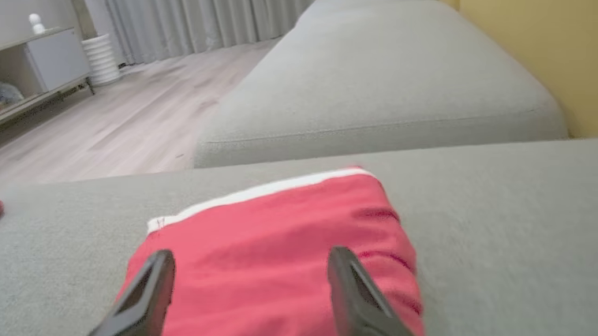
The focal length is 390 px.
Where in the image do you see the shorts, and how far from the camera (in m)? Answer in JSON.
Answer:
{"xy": [268, 308], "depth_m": 0.152}

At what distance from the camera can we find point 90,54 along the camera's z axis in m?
3.112

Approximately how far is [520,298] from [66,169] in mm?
1828

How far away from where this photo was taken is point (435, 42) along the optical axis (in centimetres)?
85.2

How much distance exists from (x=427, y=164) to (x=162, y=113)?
1991mm

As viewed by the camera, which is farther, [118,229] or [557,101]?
[557,101]

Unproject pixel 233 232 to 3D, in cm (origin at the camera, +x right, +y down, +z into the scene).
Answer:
(-3.7, 3.7, 21.8)

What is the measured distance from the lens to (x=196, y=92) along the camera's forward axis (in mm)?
2424

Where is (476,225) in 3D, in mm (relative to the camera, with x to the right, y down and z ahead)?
(116, 39, 269)

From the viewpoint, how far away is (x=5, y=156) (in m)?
1.971

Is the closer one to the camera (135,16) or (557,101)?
(557,101)

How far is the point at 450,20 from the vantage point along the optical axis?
106.1 centimetres

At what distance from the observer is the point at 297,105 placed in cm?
66.5

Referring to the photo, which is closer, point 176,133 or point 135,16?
point 176,133

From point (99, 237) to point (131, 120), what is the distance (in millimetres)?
2029

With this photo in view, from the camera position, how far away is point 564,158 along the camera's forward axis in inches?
13.74

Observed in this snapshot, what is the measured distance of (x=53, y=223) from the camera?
0.361m
